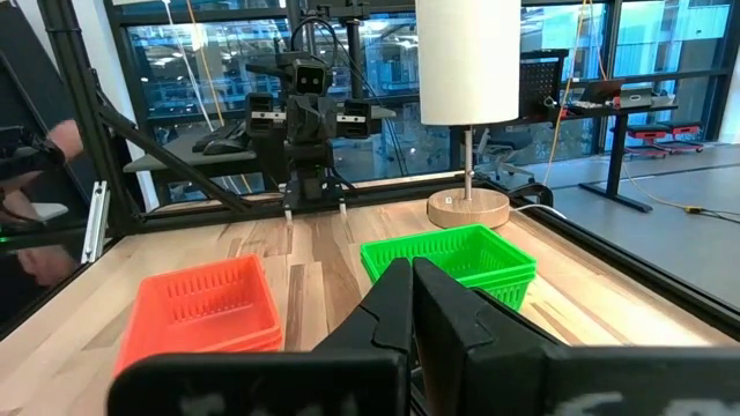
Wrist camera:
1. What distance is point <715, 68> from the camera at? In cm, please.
The depth is 400.6 cm.
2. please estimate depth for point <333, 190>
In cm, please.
75.1 cm or so.
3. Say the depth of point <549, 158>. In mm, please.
3675 mm or so.
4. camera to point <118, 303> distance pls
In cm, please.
Around 46.2 cm.
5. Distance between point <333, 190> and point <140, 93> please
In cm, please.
roughly 320.1 cm
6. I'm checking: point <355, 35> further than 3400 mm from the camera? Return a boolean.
False
